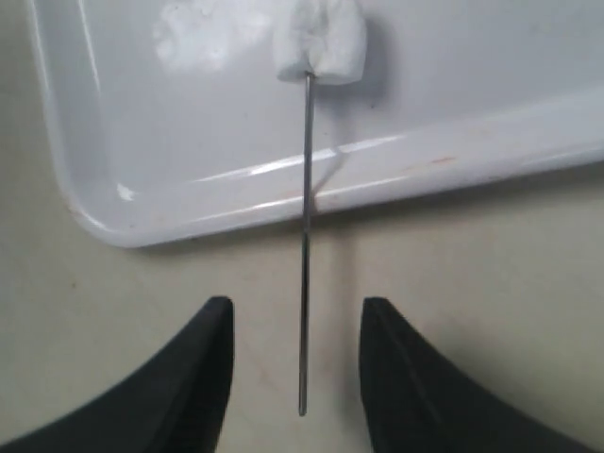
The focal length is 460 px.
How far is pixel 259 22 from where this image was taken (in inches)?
6.07

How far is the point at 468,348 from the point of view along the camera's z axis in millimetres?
138

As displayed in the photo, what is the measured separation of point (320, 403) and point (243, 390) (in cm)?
2.9

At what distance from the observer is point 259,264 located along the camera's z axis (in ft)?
0.528

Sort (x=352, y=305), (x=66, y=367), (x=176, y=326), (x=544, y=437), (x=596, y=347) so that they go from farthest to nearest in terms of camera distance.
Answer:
(x=66, y=367) > (x=176, y=326) > (x=352, y=305) > (x=596, y=347) > (x=544, y=437)

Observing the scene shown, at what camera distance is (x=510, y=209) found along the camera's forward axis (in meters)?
0.132

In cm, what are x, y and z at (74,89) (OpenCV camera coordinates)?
(-8.7, -4.5, 18.0)

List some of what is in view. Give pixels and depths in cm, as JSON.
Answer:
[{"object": "tray", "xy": [86, 142], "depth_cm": 18.0}]

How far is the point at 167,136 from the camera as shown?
0.170 m

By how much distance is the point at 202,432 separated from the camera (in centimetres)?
8.9

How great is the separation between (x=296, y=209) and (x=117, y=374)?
0.106m

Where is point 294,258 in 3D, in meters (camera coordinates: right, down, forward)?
(-0.002, 0.017, 0.156)

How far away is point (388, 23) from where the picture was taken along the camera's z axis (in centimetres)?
13.9

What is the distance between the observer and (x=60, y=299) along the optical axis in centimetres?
19.6

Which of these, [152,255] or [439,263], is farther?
[152,255]

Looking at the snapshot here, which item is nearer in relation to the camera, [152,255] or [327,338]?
[327,338]

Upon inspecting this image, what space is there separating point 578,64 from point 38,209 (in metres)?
0.201
